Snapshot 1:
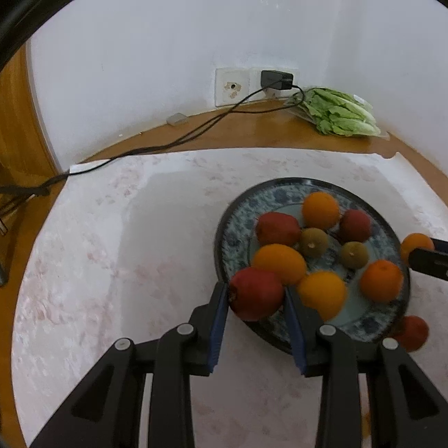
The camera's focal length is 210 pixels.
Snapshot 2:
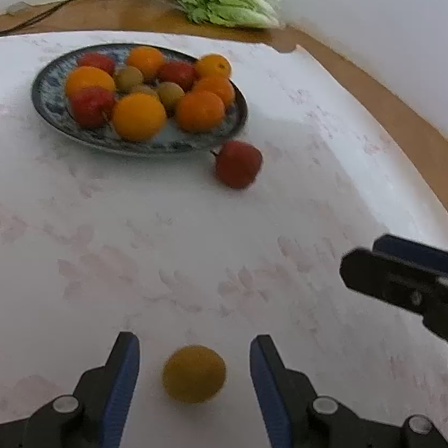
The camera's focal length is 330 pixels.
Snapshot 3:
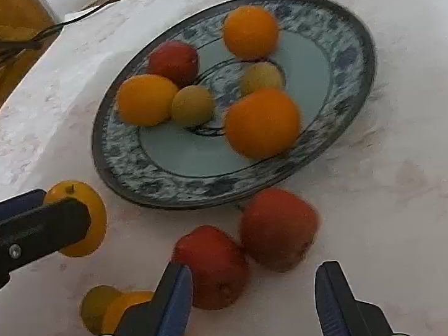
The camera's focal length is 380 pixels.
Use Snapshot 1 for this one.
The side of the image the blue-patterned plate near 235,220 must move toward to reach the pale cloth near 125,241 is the left.
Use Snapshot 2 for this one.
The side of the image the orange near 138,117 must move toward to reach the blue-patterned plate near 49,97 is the left.
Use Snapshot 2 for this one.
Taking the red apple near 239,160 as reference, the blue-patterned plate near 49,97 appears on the left side in the photo.
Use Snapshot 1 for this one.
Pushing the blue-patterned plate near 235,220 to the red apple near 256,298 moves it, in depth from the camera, closer
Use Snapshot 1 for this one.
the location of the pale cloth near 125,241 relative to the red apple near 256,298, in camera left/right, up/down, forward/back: 118 mm to the left, 27 mm up and 61 mm forward
